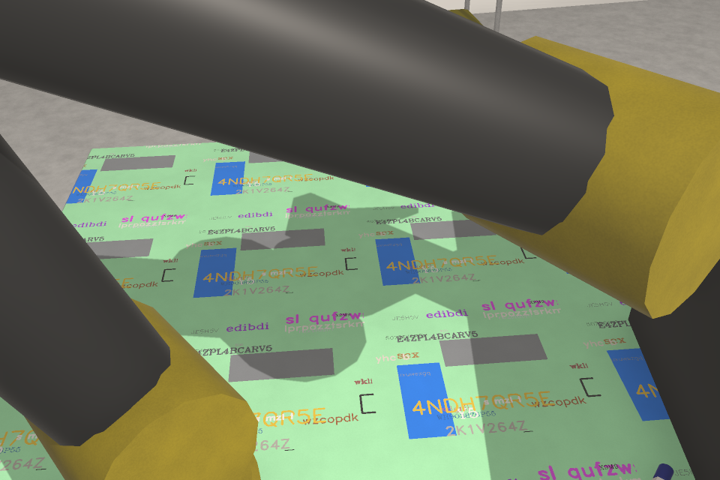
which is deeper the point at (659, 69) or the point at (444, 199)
The point at (659, 69).
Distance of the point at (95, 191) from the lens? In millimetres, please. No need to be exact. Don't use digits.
Six hundred eighty-five millimetres.
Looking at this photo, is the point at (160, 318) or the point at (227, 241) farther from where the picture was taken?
The point at (227, 241).
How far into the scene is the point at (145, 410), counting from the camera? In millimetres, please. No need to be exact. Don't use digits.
Two hundred eighty-nine millimetres.
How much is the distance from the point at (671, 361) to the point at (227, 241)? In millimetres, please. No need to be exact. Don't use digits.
Three hundred sixty-six millimetres.
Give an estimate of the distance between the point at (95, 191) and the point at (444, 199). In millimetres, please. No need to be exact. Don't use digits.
Five hundred thirty-eight millimetres.
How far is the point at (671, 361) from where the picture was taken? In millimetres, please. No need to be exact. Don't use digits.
Four hundred forty-eight millimetres.
